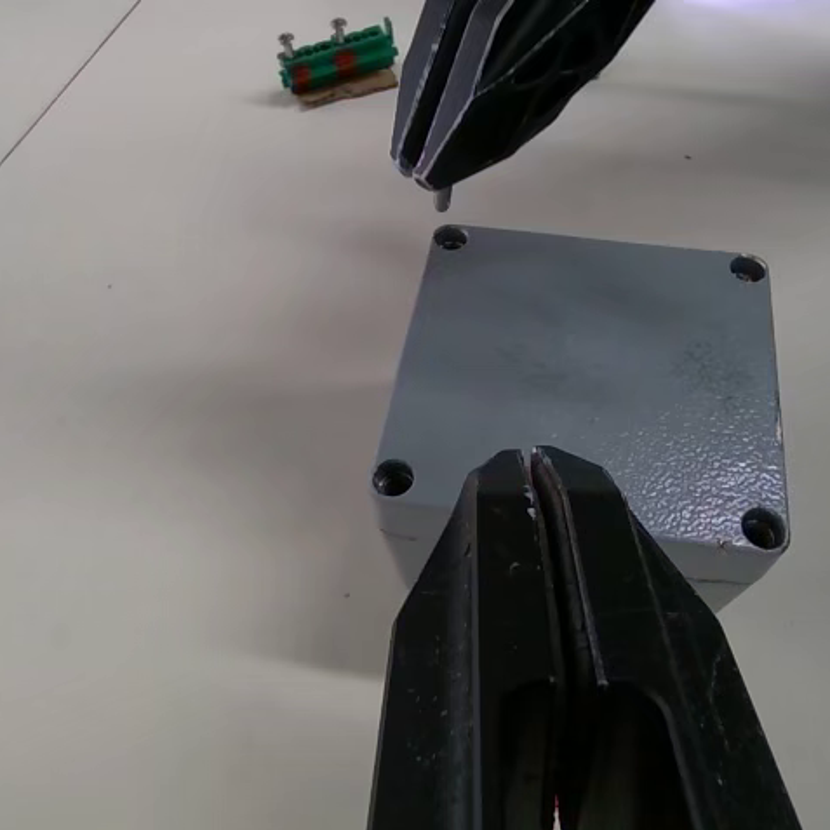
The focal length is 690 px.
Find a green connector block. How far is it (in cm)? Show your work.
Location: (319, 65)
Opposite edges: (283, 78), (391, 41)
Size in the image = √((391 - 283)² + (78 - 41)²) = 114 px
Physical size ≈ 4.7 cm
Depth = focal length · physical size / size in the image = 690 · 4.7 / 114 = 28.4 cm
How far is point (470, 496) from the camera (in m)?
0.079
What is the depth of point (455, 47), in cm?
12.5
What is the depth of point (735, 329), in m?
0.137
